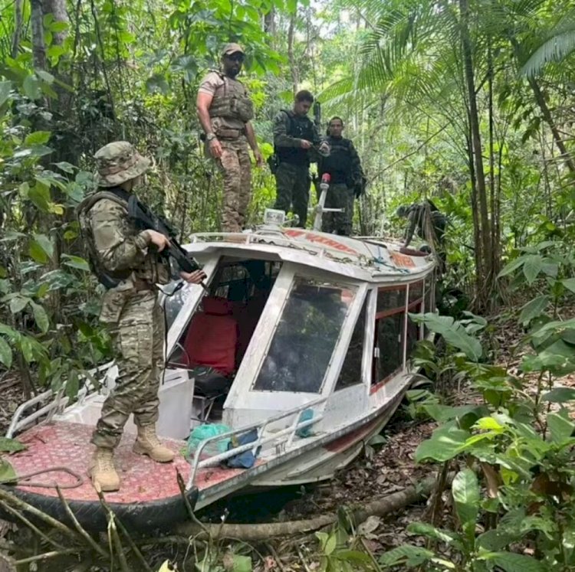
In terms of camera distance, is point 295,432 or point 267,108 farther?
point 267,108

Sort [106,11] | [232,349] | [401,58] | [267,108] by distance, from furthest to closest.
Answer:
[267,108], [401,58], [106,11], [232,349]

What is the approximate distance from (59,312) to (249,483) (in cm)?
332

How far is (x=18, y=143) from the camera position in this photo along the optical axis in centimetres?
359

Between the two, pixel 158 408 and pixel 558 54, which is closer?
pixel 158 408

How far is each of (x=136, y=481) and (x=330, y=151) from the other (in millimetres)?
5747

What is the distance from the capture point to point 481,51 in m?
7.66

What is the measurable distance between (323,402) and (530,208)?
5.02m

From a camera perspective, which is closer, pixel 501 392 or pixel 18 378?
pixel 501 392

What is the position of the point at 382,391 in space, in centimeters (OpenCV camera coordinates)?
(85, 95, 530)

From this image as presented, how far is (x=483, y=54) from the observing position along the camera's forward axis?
7.76m

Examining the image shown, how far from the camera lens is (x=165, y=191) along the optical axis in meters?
7.93

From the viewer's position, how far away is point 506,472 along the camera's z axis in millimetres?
2482

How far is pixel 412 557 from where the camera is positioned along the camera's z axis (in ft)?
8.55

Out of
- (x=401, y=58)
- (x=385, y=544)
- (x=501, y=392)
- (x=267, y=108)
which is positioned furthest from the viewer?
(x=267, y=108)

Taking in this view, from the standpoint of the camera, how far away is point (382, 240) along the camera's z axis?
859 cm

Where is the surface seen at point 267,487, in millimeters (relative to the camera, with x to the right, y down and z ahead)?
(-133, 1322, 3885)

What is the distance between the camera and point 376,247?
6.36 metres

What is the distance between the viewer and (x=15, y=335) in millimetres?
3094

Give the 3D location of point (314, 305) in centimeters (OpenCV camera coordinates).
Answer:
(22, 16, 480)

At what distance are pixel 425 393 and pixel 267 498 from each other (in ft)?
5.36

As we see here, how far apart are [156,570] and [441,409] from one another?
203 centimetres

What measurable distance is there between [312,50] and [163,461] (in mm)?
16313
